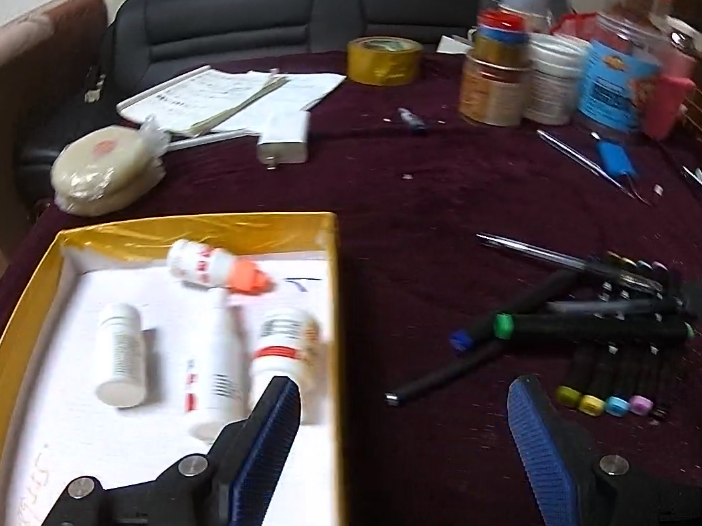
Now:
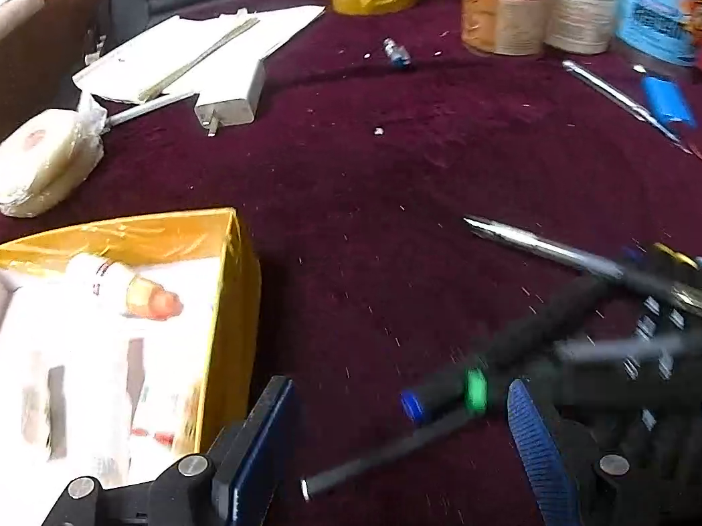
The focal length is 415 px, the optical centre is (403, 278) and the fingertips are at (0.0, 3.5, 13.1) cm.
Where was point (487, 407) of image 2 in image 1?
[512, 333]
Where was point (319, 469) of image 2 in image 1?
[397, 385]
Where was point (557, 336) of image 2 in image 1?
[546, 303]
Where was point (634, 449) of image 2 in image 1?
[606, 366]
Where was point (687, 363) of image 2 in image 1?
[636, 317]
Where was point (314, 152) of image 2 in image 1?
[362, 188]
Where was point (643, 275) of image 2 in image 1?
[600, 266]
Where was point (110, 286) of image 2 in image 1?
[216, 265]
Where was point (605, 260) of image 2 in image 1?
[573, 258]
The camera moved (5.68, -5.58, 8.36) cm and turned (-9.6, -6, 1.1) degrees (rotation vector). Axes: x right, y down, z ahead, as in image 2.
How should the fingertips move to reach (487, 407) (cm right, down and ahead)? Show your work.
Match in image 1: (512, 333)
Lens distortion: small
With the camera's turn undone = (512, 333) rotated by (9.6, 6, -1.1) degrees = (559, 261)
Shift in y = 261 - 407 = -146 px
Pixels from centre = 261 - 278 = -17 px
Depth = (focal length * move down - pixels from centre * move ahead) / shift = (415 * (-5.58) - (-17) * 8.36) / (-146) = (-2315.7 - (-142.12)) / (-146) = -2173.58 / (-146) = 14.9 cm
Right of the camera: about 3.2 cm
Down from the camera: about 4.9 cm
Offset = (right, down, depth) - fingertips = (3.2, 4.9, 14.9) - (0.0, 3.5, 13.1) = (3.2, 1.4, 1.8) cm
Would closing now pinch that exact spot? maybe
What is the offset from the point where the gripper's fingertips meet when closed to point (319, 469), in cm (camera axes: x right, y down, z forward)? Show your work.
Match in image 1: (397, 385)
Lens distortion: too large to triangulate
Depth by eye: about 15.6 cm
Right of the camera: about -3.5 cm
Down from the camera: about 7.9 cm
Offset = (right, down, depth) - fingertips = (-3.5, 7.9, 15.6) - (0.0, 3.5, 13.1) = (-3.5, 4.4, 2.5) cm
Would closing now pinch that exact spot? no
